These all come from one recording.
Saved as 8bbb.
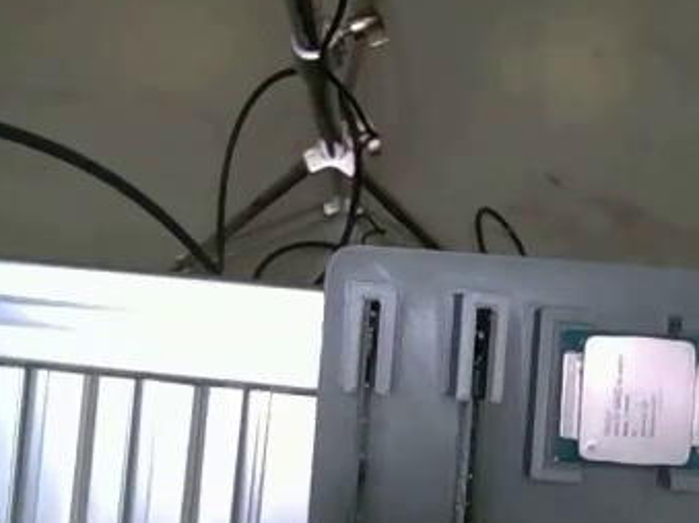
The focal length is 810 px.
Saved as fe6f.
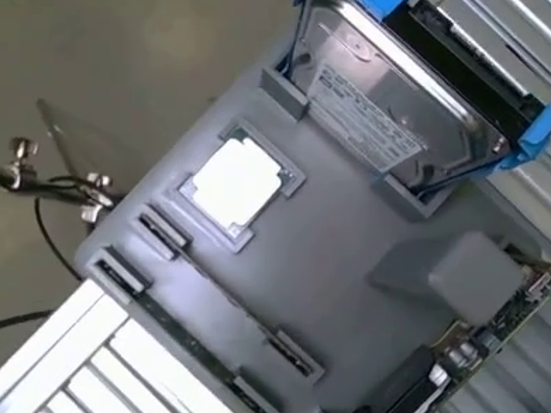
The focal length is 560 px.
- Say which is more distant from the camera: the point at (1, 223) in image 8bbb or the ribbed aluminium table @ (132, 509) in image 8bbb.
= point at (1, 223) in image 8bbb
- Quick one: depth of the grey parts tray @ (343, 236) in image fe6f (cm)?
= 35.0
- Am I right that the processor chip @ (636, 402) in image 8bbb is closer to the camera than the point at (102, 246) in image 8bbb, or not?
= Yes.
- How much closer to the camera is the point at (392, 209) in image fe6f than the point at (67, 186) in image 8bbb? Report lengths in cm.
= 80.6
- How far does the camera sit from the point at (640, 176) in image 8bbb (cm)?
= 115.0
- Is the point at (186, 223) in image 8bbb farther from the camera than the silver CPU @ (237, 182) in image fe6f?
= Yes.
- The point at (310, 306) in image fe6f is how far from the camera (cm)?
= 34.5
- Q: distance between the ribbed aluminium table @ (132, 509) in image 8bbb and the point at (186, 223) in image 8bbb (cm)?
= 89.2
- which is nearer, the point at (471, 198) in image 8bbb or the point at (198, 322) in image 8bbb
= point at (198, 322) in image 8bbb
